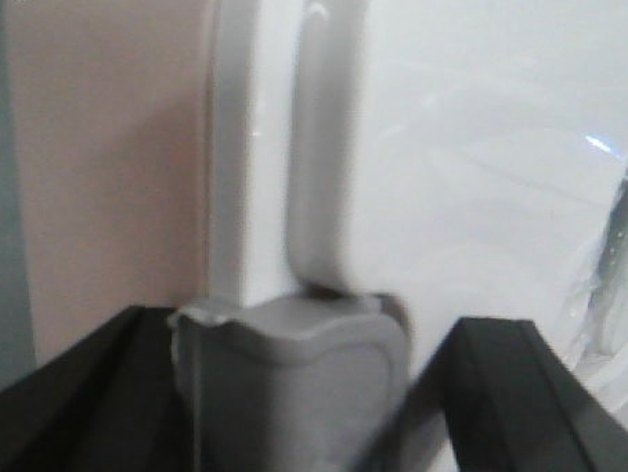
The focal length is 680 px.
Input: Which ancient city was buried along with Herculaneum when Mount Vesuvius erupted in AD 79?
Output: Pompeii
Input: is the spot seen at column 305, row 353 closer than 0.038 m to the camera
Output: No.
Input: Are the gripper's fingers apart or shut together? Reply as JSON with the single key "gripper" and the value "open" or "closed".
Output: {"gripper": "open"}
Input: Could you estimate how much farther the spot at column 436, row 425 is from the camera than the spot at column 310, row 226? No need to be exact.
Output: With the spot at column 310, row 226 set to zero depth, the spot at column 436, row 425 sits at 0.03 m.
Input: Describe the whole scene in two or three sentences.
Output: This is a blurry close-up of a shiny white surface with a raised, rounded edge, beside a flat pinkish-brown area on the left. Dark shapes that look like gripper fingers come in from the bottom corners, with a dark grey piece between them.
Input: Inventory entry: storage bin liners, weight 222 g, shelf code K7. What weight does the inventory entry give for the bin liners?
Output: The entry gives a weight of 222 g.
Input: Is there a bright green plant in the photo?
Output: No, there isn't.
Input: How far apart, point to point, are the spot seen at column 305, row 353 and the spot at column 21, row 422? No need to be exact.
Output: The real-world distance between the spot seen at column 305, row 353 and the spot at column 21, row 422 is approximately 0.03 m.
